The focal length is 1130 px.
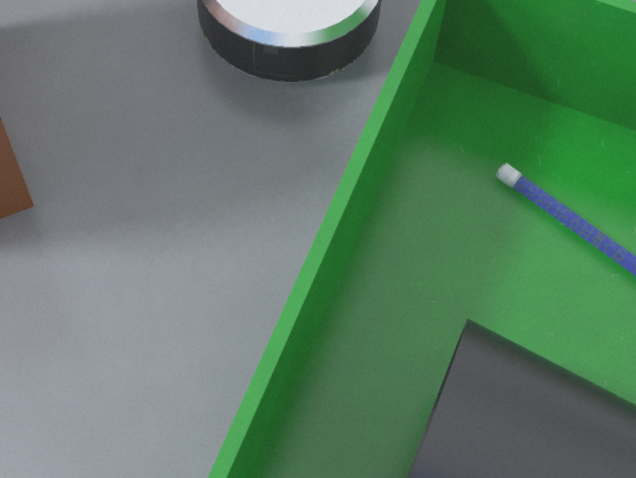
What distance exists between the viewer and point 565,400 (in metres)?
0.368

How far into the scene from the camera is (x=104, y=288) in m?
0.465

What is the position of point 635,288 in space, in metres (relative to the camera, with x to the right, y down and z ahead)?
(0.132, 0.021, 0.472)

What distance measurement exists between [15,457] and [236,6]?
0.688 feet

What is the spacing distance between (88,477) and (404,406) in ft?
0.411

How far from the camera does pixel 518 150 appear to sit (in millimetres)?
501

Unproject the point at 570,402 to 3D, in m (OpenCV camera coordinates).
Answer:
(0.082, 0.053, 0.368)

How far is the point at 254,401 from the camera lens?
367mm

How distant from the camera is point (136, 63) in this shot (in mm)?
517

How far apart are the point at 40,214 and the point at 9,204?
0.015 meters

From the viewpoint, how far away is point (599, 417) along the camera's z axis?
0.367 meters

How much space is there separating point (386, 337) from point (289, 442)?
0.194 feet

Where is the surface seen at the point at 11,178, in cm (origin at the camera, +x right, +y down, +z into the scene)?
(-12.4, -2.5, 45.5)

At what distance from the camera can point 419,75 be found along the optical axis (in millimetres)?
486

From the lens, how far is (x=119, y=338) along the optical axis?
455mm

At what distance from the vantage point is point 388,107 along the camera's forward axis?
42.2 cm
